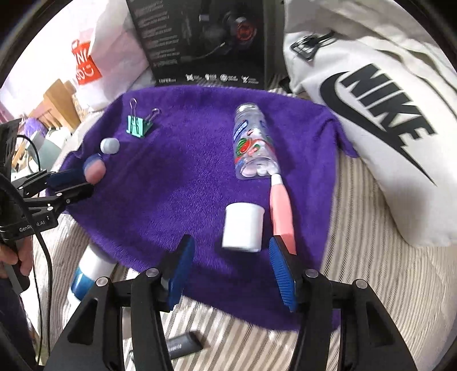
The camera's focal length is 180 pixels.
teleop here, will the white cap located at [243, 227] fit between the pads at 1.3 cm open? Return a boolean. False
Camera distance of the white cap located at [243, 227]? 0.117 m.
